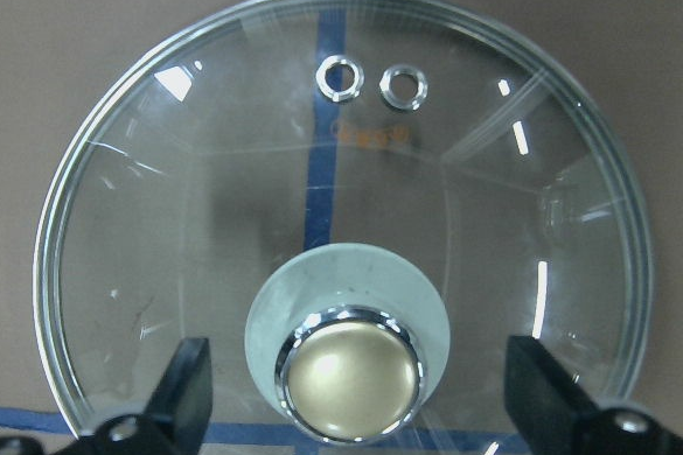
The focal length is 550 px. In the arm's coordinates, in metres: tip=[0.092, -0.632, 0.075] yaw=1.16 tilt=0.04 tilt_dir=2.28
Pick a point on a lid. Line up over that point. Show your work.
Lid: at (313, 117)
Going straight down, the gripper lands at: (358, 357)
Error right in the image ~ -0.013 m
Error up in the image ~ 0.071 m
Image right, in the arm's axes = (cos(yaw), sin(yaw)) = (cos(1.16), sin(1.16)) = (0.399, 0.917)
Image up, in the arm's axes = (-sin(yaw), cos(yaw)) = (-0.917, 0.399)
Move = error right * image right + error up * image up = -0.013 * (0.399, 0.917) + 0.071 * (-0.917, 0.399) = (-0.070, 0.016) m
Target = tip + move = (0.092, -0.632) + (-0.070, 0.016) = (0.022, -0.616) m
Distance to move = sqrt((-0.070)**2 + 0.016**2) = 0.072 m
Lined up already (within 0.02 m)? 0.072 >= 0.02, so no
